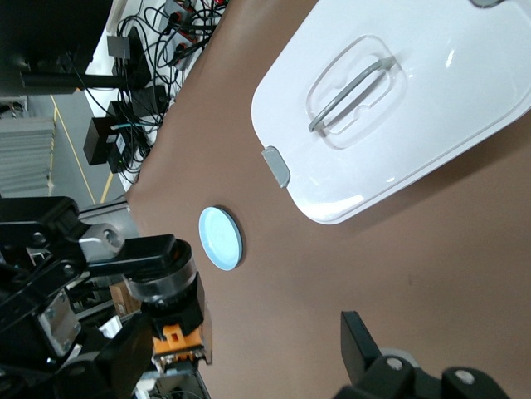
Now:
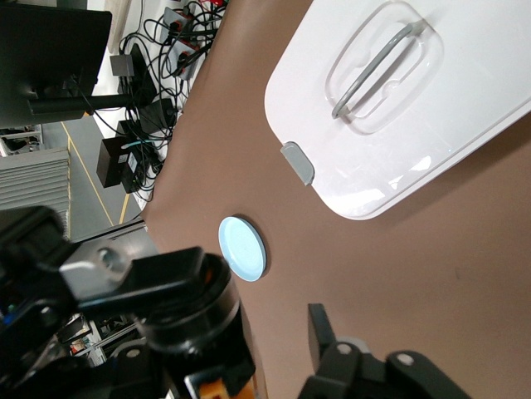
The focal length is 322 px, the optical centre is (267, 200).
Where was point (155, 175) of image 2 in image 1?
[142, 159]
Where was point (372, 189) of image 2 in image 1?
[338, 198]
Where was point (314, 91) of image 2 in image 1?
[297, 103]
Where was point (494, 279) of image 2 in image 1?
[439, 287]
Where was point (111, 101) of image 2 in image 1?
[104, 82]
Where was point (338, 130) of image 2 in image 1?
[314, 141]
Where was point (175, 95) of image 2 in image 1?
[169, 83]
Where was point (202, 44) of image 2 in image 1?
[200, 38]
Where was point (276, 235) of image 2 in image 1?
[253, 229]
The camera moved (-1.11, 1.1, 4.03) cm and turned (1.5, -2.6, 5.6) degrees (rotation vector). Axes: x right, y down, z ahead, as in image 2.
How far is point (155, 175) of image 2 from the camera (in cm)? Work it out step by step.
In image 1: (142, 159)
Lens distortion: small
With the camera's turn undone = (142, 159) rotated by (-1.5, 2.6, -5.6) degrees = (156, 180)
Shift in y = 180 - 175 = 5 px, too small to triangulate
Depth ≈ 114.4 cm
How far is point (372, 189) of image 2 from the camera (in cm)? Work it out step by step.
In image 1: (338, 198)
Lens distortion: small
With the camera's turn undone = (338, 198) rotated by (-1.5, 2.6, -5.6) degrees = (353, 199)
Shift in x = 353 - 372 = -19 px
Pixels from centre = 353 - 267 = 86 px
Depth = (focal length × move right - pixels from centre × move ahead) / shift = (322 × (-1.11) - 86 × 4.03) / (-19) = (-357.42 - 346.58) / (-19) = -704 / (-19) = 37.1 cm
